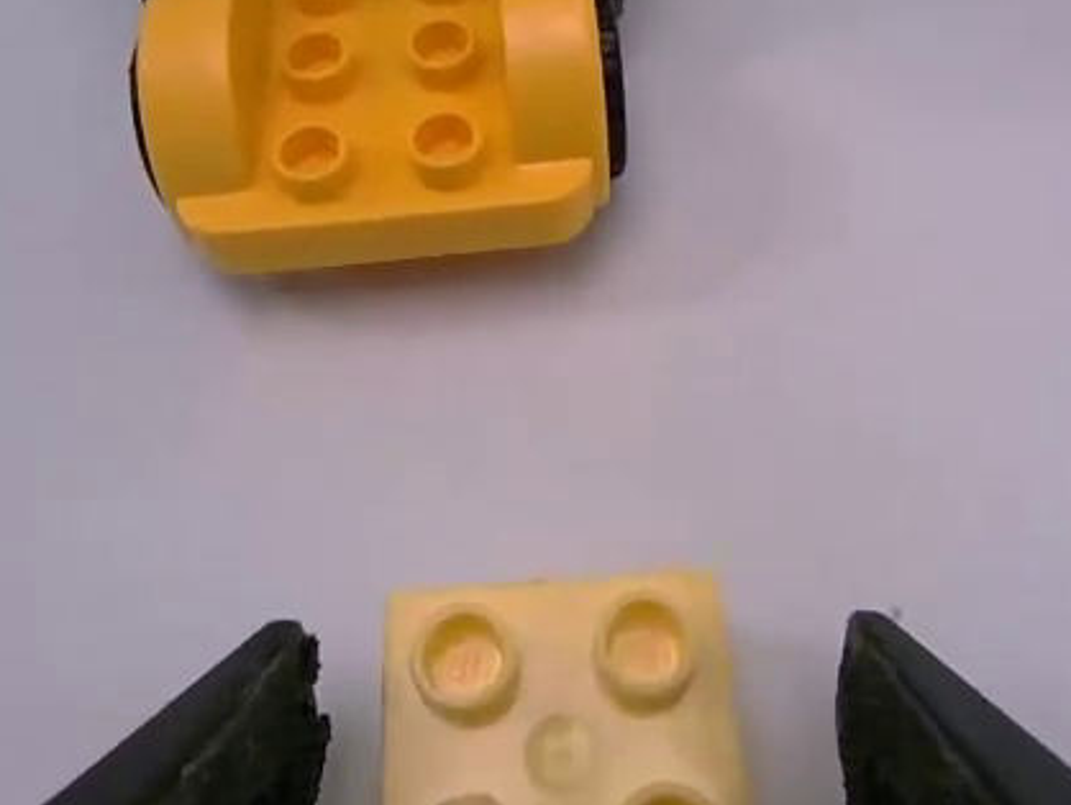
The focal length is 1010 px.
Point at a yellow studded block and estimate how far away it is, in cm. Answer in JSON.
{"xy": [564, 767], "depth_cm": 8.5}
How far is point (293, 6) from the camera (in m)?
0.137
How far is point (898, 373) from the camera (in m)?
0.131
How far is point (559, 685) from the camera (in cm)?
8.9
